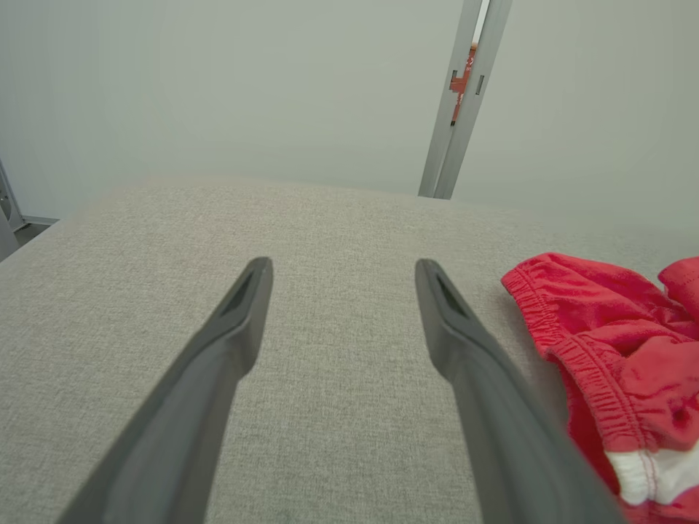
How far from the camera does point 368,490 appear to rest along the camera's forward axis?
17.8 centimetres

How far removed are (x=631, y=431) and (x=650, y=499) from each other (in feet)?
0.09

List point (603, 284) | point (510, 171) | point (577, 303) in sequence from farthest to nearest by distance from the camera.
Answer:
point (510, 171) → point (603, 284) → point (577, 303)

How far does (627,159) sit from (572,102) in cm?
18.7

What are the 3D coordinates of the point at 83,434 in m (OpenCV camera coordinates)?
(-0.137, 0.090, 0.175)

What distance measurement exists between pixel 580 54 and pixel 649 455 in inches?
28.60

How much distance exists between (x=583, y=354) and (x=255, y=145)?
2.275 ft

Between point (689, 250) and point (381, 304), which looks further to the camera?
point (689, 250)

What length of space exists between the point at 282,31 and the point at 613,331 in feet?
2.20

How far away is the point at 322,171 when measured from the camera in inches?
30.19

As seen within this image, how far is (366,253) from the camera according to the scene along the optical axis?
13.01 inches

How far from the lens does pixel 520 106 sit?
27.22 inches

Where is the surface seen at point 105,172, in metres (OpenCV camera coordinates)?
(-0.553, -0.203, 0.766)

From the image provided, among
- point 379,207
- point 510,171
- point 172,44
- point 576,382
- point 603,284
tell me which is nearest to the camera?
point 576,382

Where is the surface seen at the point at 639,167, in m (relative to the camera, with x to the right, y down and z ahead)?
(0.616, -0.202, 0.755)

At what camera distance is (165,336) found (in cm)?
23.0

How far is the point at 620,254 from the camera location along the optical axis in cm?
40.0

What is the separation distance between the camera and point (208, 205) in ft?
1.26

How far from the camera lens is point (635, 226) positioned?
489mm

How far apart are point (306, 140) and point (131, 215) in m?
0.45

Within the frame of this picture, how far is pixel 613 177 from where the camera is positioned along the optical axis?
2.529 feet

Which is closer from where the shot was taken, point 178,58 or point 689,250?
point 689,250

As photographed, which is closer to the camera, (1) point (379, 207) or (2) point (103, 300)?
(2) point (103, 300)
